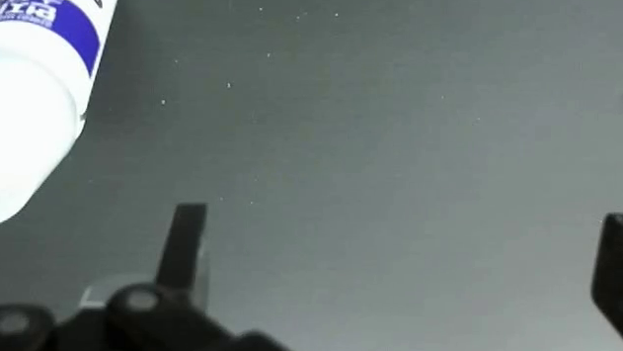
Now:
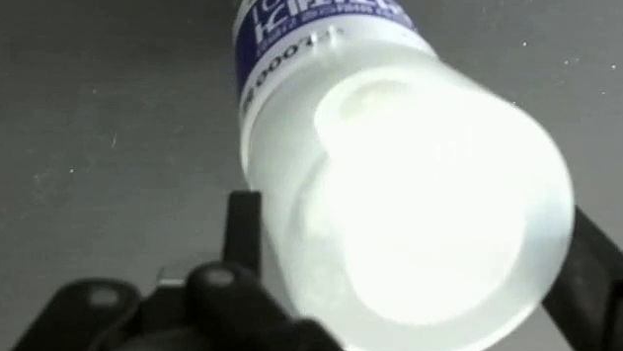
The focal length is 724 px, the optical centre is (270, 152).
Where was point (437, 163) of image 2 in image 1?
out of view
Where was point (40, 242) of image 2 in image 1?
out of view
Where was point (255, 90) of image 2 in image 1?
out of view
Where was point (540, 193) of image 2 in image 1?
[42, 110]
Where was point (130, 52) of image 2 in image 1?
out of view
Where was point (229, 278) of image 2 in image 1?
on the gripper
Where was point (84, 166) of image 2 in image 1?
out of view
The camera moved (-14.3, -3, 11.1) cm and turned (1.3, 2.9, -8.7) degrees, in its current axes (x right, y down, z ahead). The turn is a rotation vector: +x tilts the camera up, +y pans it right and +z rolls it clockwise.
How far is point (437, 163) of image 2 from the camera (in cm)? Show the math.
Match in image 1: out of view, so can't triangulate
Depth by eye ~ 13.6 cm
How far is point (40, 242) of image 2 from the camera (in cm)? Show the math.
Match in image 1: out of view, so can't triangulate
Depth by eye ~ 40.8 cm
